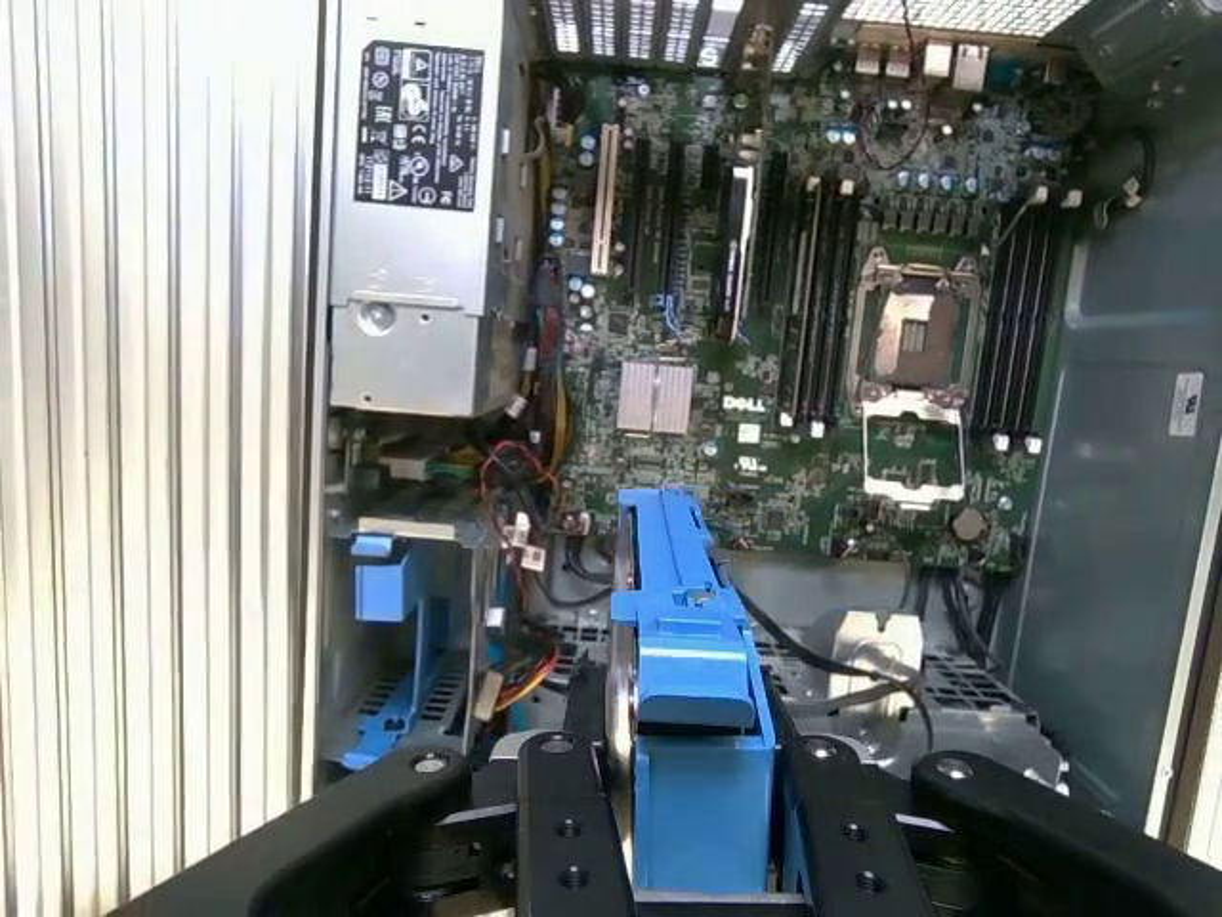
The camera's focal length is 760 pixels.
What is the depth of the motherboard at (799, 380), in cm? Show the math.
True size ≈ 29.2 cm
Endpoints: (786, 548), (823, 74)
Size in the image = √((823 − 786)² + (548 − 74)²) = 475 px
Distance from the camera = focal length × true size / size in the image = 760 × 29.2 / 475 = 46.7 cm
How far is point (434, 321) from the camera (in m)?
0.325
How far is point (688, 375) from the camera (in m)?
0.469
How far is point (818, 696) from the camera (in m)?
0.421
